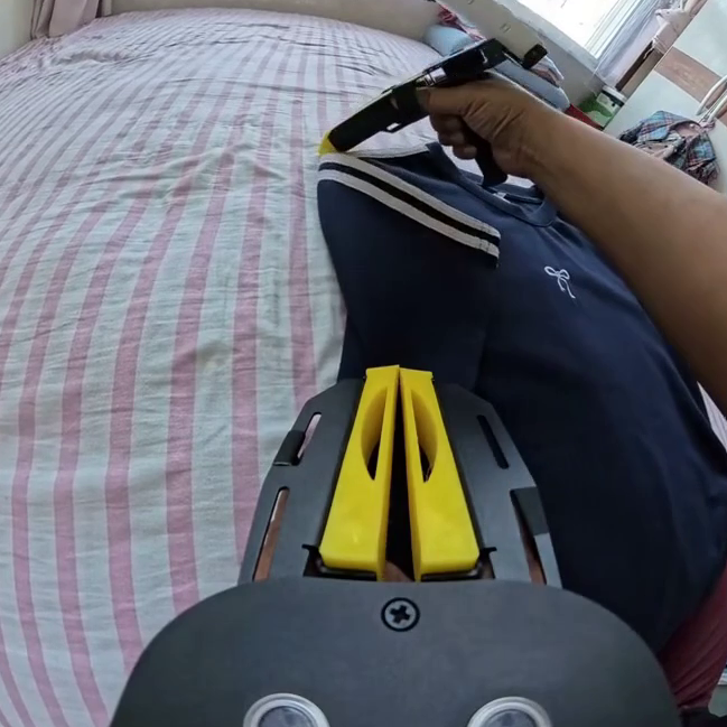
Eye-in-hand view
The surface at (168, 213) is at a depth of 29.0 cm.
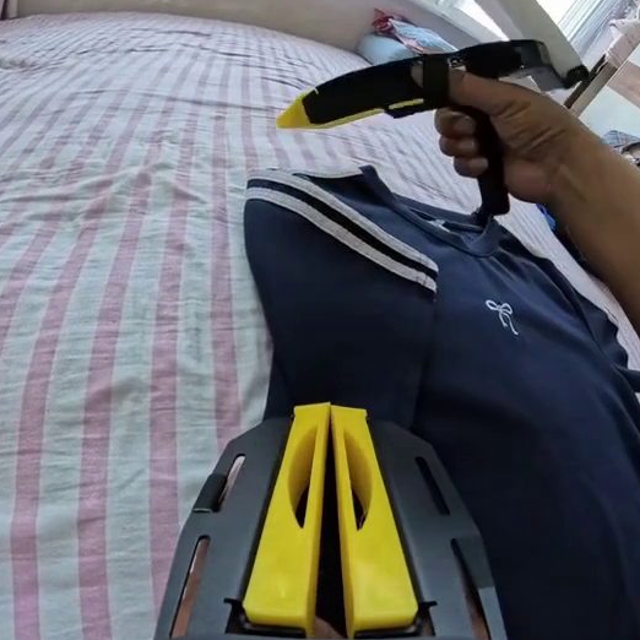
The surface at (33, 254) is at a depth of 26.8 cm.
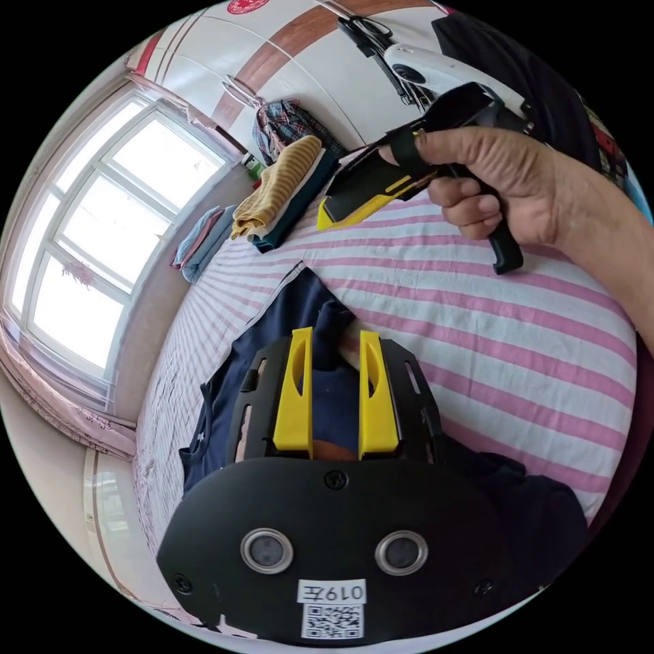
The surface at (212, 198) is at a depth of 184.4 cm.
